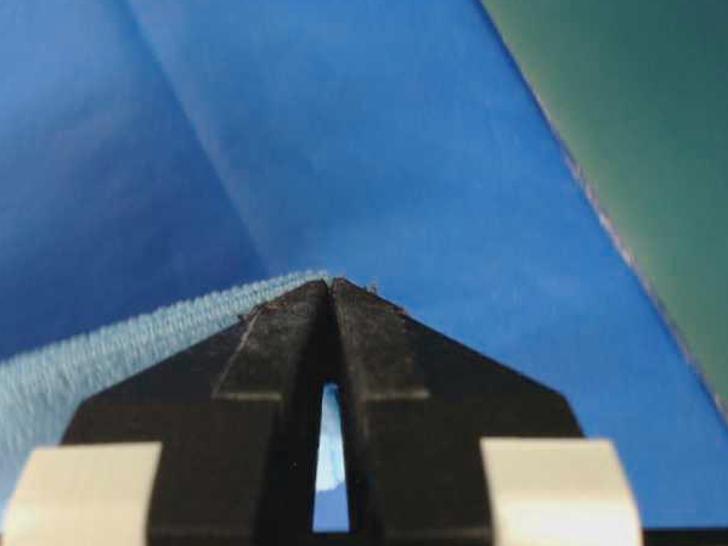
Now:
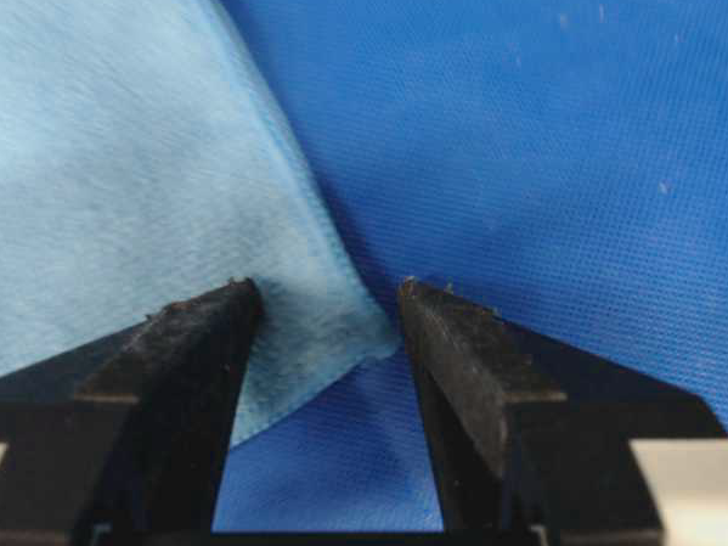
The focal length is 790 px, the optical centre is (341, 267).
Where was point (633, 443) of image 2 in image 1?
on the gripper
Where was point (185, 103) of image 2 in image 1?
hidden
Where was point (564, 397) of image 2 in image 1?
on the gripper
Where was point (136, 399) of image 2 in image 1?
on the gripper
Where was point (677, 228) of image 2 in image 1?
hidden
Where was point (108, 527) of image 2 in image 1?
on the gripper
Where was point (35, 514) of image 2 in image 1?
on the gripper
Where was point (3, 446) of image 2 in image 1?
on the gripper
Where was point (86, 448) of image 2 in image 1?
on the gripper
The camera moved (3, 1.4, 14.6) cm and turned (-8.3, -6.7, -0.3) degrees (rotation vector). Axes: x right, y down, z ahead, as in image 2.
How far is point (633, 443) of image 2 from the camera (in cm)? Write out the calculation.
Same point in image 1: it moves with the camera, so can't triangulate
Depth ≈ 7.8 cm
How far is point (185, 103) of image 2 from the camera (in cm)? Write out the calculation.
Same point in image 1: hidden, so can't triangulate
Depth ≈ 17.2 cm
